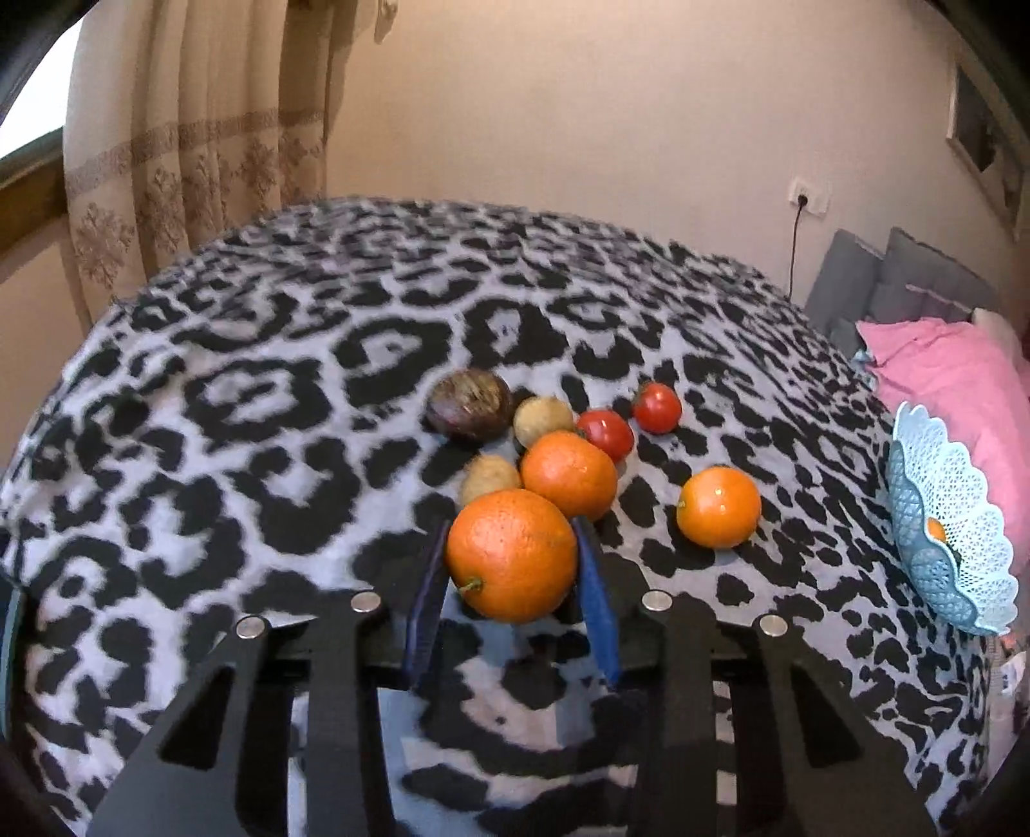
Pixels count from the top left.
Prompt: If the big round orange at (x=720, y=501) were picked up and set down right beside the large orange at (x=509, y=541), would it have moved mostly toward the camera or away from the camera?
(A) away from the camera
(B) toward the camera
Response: B

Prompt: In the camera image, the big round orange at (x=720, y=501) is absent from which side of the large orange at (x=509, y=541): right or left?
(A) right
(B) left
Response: B

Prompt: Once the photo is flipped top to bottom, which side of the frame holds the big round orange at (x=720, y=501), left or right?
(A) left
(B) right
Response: B

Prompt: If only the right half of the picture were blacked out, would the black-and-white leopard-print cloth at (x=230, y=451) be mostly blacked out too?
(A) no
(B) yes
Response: A

